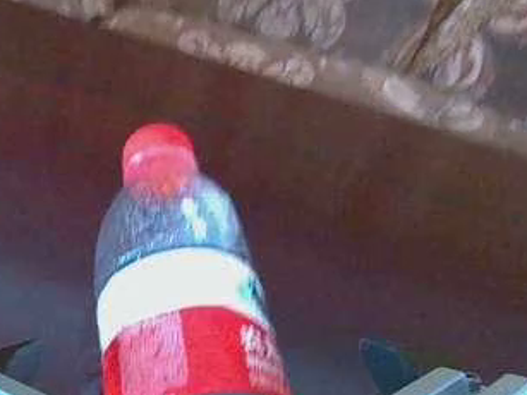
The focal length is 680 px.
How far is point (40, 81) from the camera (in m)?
0.399
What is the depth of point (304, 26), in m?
1.308
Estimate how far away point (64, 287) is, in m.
0.293
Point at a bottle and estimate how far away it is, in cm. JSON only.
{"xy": [184, 323], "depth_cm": 20.9}
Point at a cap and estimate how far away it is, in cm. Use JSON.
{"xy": [160, 148], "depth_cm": 29.5}
